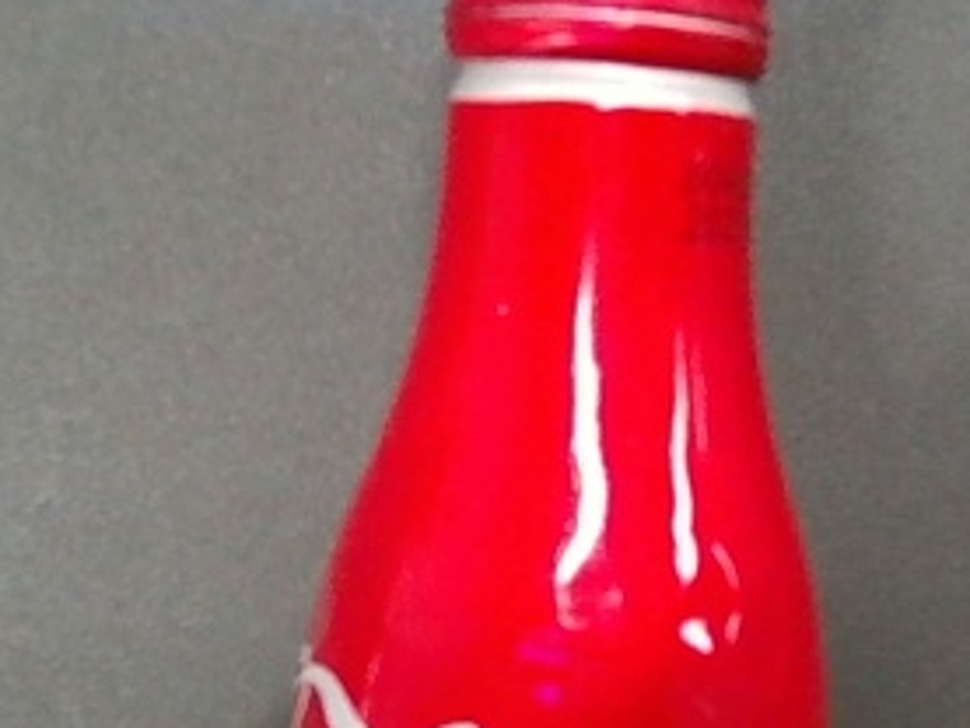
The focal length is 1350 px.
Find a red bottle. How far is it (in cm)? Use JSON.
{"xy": [572, 582], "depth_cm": 10.3}
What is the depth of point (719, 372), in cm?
10.8
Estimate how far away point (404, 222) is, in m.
0.14
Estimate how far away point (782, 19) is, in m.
0.14
